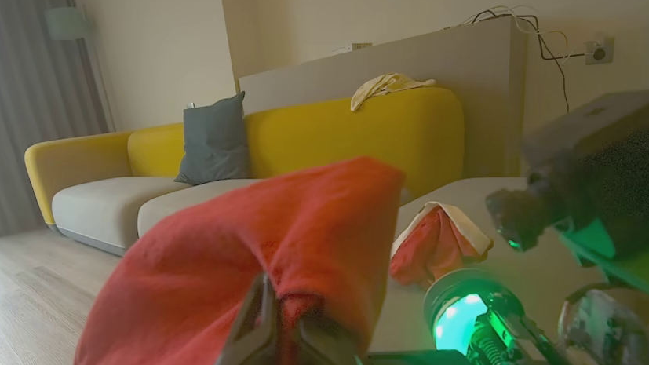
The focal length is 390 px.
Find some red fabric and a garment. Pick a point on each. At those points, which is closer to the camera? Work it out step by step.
Red fabric: pixel (435, 250), depth ≈ 54.3 cm
Garment: pixel (389, 83), depth ≈ 147.9 cm
Depths: 54.3 < 147.9
Closer to the camera: red fabric
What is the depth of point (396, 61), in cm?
155.4
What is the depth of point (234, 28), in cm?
223.0
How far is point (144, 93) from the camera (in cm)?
296.6
